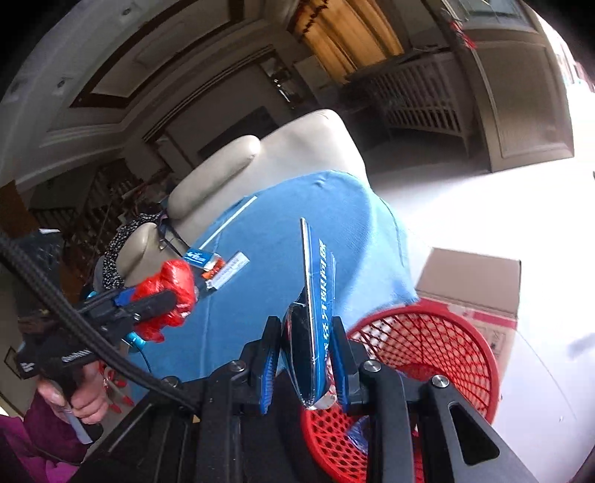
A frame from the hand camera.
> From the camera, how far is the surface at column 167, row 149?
380.5 centimetres.
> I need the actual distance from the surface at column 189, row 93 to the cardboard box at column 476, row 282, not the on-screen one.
519.4 centimetres.
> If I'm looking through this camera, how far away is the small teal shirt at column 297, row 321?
No small teal shirt visible.
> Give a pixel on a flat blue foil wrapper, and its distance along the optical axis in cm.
column 315, row 297, 10.3 centimetres
